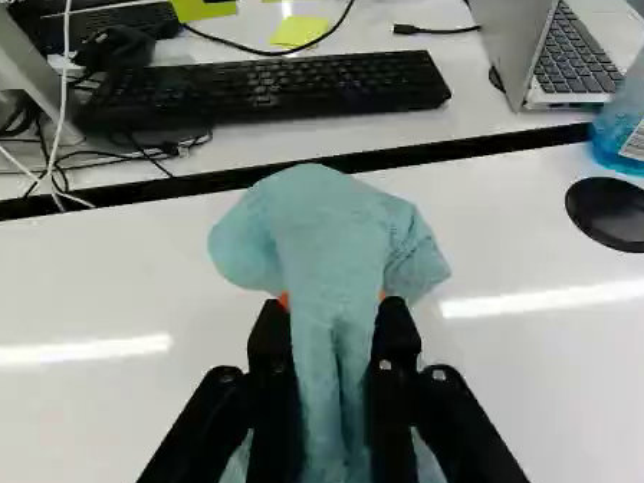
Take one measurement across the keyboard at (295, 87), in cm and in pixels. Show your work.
True size ≈ 42.8 cm
Endpoints: (85, 104), (442, 76)
Size in the image = sqrt((442 - 85)^2 + (104 - 76)^2) = 358 px
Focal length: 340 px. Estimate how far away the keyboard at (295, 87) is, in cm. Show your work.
Depth = focal length * true size / size in the image = 340 * 42.8 / 358 = 40.6 cm
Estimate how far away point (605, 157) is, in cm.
34.4
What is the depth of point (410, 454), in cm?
9.7
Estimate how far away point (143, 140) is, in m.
0.397
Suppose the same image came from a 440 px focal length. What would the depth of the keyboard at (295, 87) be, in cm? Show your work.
Depth = focal length * true size / size in the image = 440 * 42.8 / 358 = 52.6 cm
